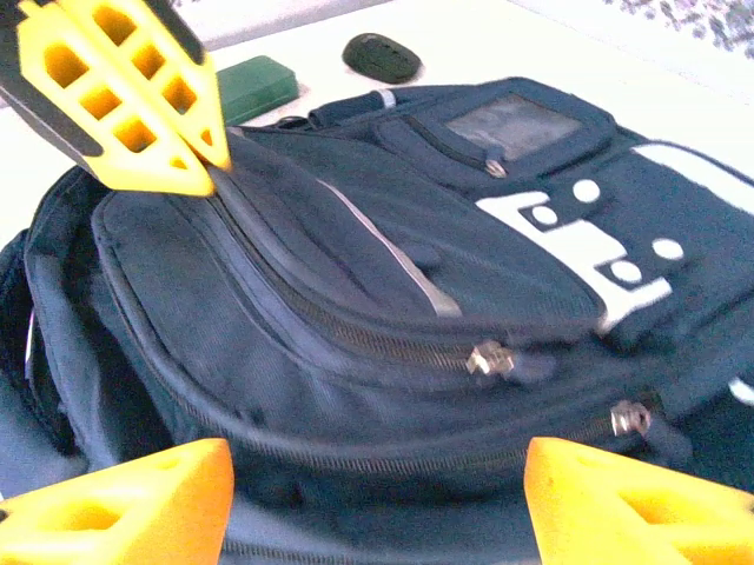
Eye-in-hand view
If something struck the backpack near <590, 238> on its left as seen in the photo, would the backpack near <590, 238> move toward the edge or the middle of the frame?

the edge

To approach the zipper near <490, 164> from its side facing away from the gripper, should you come in from the right or left, in the camera's view?

right

